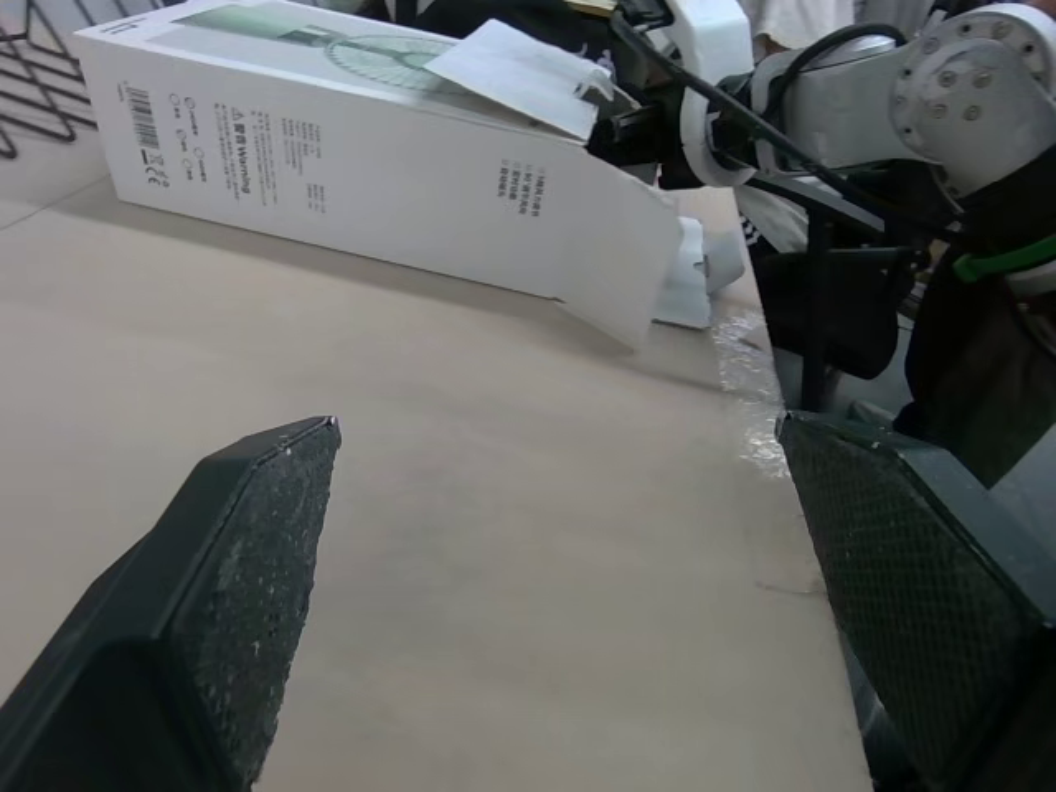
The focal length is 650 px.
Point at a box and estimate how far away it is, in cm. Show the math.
Pixel: (284, 119)
Opposite edges: (83, 61), (681, 231)
Size in pixels = √((681 − 83)² + (231 − 61)²) = 622 px
Actual size ≈ 28.1 cm
Distance = focal length × actual size / size in pixels = 650 × 28.1 / 622 = 29.4 cm
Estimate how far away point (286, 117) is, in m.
0.300
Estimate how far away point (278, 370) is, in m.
0.263
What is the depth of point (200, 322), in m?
0.280
